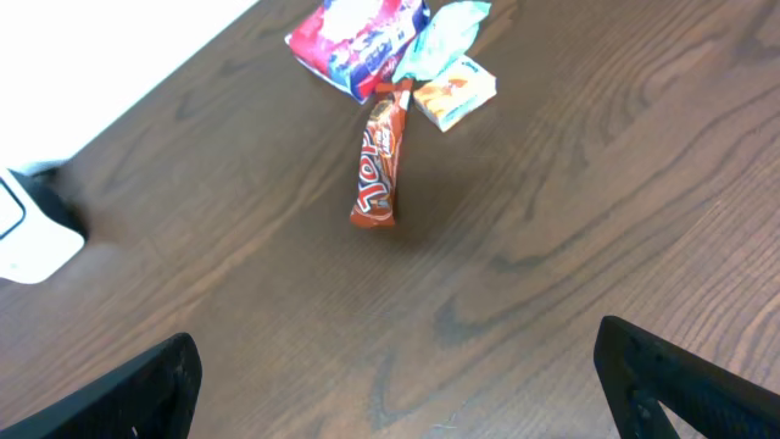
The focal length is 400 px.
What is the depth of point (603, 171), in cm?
36.5
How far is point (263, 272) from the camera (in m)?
0.419
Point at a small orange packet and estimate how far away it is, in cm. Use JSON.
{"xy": [383, 134], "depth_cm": 41.9}
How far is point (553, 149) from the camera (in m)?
0.386
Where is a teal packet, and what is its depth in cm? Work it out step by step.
Location: (445, 38)
Edge pixels: (424, 28), (457, 56)
Size in the image = √((457 - 424)² + (56 - 28)²) = 43 px
Actual size ≈ 4.7 cm
Depth = focal length × actual size / size in the image = 400 × 4.7 / 43 = 43.7 cm
